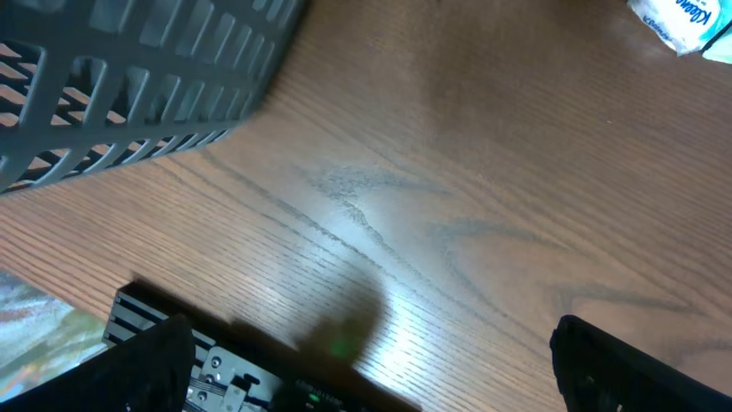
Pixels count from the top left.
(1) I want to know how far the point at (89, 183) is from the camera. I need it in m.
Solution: Around 0.342 m.
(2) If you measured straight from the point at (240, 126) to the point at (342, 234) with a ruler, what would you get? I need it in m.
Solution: Around 0.125 m.
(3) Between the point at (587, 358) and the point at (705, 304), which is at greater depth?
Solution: The point at (705, 304).
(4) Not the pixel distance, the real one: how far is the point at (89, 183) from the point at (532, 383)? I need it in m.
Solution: Around 0.439 m.
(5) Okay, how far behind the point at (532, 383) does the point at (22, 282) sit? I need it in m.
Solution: Around 0.055 m.
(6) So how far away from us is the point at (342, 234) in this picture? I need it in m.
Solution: Around 0.319 m.
